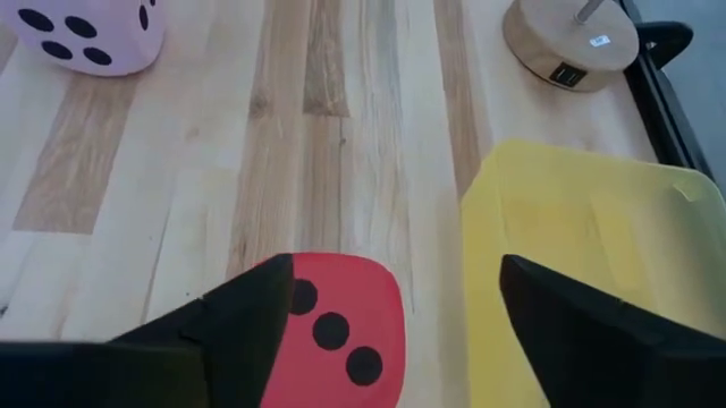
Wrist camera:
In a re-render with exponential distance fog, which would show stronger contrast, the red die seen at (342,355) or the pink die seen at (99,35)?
the red die

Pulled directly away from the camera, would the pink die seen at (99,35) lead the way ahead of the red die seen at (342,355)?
yes

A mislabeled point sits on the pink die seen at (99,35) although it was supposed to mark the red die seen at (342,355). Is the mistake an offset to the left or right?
left

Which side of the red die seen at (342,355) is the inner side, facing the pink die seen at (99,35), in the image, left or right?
left

